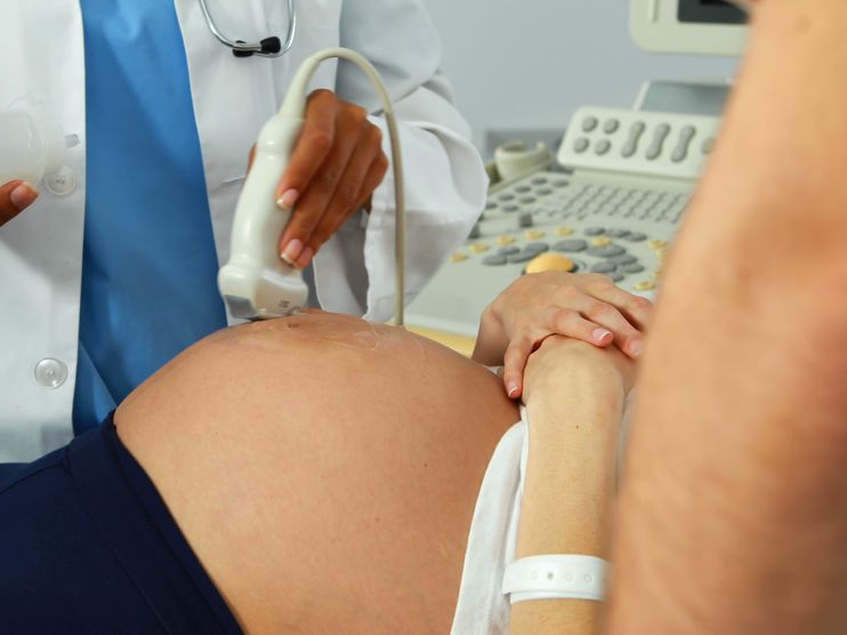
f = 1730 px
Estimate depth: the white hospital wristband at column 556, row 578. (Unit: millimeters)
It's 971 millimeters away.

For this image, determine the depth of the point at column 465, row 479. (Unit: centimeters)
106.1 centimeters or so.

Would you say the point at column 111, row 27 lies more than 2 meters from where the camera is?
No

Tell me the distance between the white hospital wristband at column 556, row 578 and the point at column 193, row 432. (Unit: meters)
Somewhere around 0.250 meters.

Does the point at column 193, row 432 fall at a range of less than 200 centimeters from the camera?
Yes

